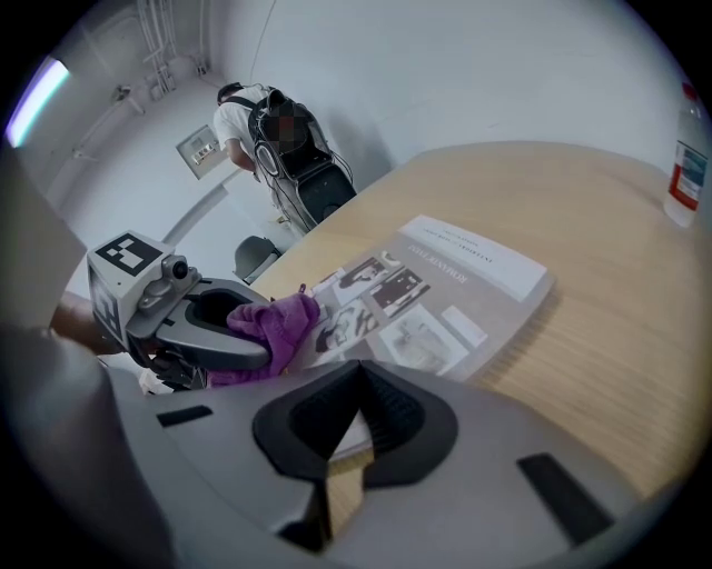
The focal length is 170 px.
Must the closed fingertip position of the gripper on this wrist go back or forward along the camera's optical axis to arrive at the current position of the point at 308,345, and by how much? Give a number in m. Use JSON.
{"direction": "forward", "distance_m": 0.041}

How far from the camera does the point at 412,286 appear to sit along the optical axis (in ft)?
0.457

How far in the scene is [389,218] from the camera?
0.322 m

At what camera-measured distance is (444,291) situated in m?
0.121

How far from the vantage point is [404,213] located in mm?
309

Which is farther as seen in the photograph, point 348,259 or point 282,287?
point 282,287

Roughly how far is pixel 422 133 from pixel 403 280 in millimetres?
946

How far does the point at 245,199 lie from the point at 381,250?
100.81 inches

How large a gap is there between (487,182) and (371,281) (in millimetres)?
326

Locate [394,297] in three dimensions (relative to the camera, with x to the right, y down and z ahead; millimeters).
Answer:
(31, 14, 140)

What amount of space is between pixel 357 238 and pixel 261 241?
1.512 metres

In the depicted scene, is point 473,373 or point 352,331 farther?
point 352,331

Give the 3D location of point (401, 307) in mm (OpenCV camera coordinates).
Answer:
(34, 21, 130)

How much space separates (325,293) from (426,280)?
4.29 inches

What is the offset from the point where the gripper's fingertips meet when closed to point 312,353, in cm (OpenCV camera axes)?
(-3.4, 1.2, 3.2)

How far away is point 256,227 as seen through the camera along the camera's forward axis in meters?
2.142

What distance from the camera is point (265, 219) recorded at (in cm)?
213.4

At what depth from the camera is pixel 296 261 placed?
1.289 ft

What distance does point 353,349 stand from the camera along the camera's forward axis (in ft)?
0.408

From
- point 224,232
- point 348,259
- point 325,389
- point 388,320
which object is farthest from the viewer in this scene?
point 224,232

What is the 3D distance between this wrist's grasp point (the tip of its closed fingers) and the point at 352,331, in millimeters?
31

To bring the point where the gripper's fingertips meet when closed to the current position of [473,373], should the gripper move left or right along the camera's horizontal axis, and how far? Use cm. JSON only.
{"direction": "right", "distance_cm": 7.2}

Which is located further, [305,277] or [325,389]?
[305,277]

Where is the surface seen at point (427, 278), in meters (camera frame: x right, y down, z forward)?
(0.059, -0.002, 0.137)

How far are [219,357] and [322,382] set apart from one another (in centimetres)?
9.2

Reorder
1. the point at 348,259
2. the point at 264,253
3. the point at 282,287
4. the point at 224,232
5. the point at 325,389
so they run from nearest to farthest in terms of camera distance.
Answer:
the point at 325,389 < the point at 348,259 < the point at 282,287 < the point at 264,253 < the point at 224,232

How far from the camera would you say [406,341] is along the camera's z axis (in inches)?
4.30
